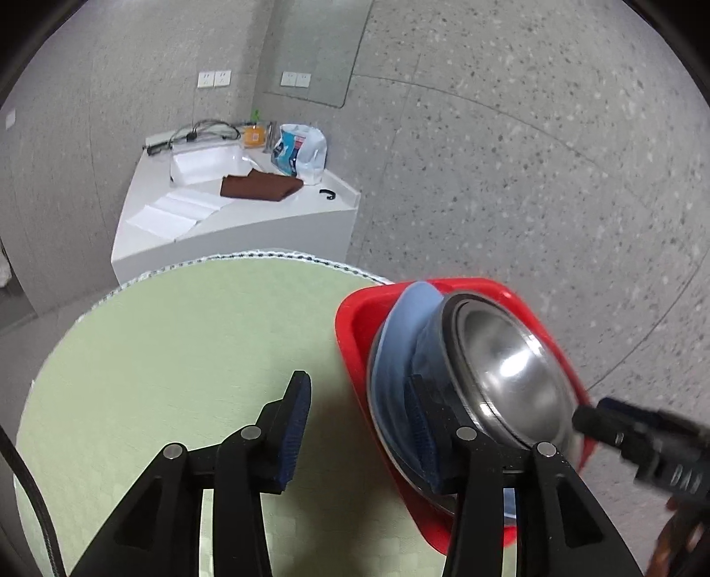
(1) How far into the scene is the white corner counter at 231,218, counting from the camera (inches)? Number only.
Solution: 19.7
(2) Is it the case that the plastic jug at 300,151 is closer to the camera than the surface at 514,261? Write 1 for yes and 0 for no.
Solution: 0
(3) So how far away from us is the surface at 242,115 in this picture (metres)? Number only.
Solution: 0.873
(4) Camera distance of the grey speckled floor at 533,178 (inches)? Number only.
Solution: 10.8
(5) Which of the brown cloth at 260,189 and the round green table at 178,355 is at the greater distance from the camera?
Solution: brown cloth
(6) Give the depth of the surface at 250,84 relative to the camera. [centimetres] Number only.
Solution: 78.3
